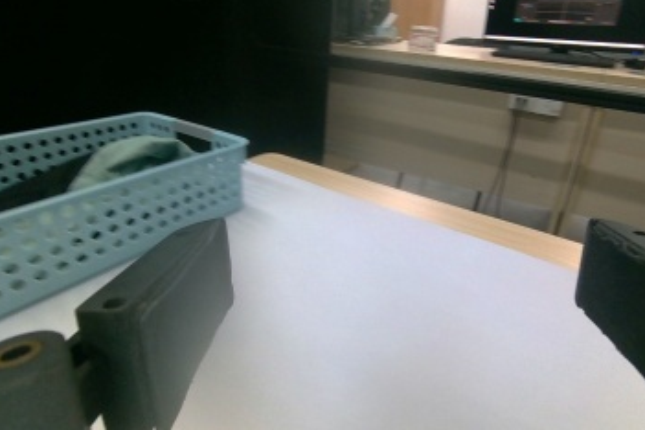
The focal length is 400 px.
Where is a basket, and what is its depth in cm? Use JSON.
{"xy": [54, 241], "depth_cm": 31.2}
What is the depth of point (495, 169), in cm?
148.9
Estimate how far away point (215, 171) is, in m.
0.42
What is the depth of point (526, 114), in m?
1.36
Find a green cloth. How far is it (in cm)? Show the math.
Position in the image: (138, 153)
Edges: (79, 171), (177, 141)
Apparent size = √((177 − 79)² + (171 − 141)²) = 102 px
True size ≈ 10.0 cm
Distance from the camera = focal length × true size ÷ apparent size = 400 × 10.0 ÷ 102 = 39.2 cm
